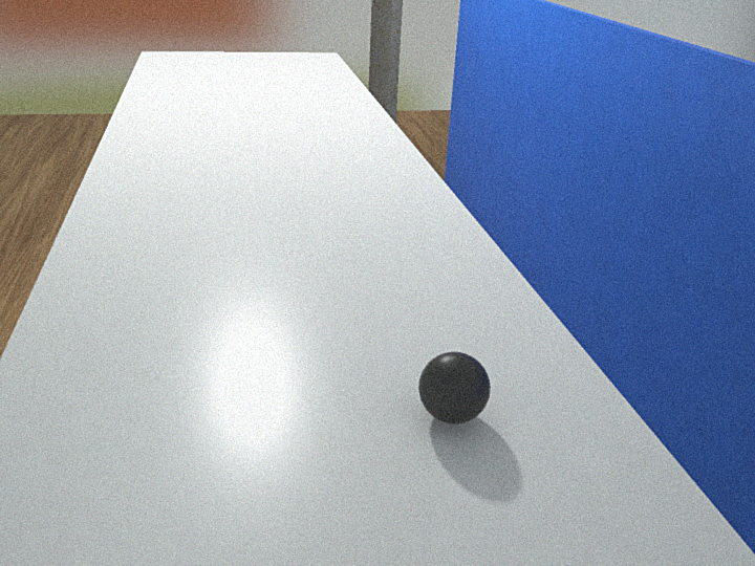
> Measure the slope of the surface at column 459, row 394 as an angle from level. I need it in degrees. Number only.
65
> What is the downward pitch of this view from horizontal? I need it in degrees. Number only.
28
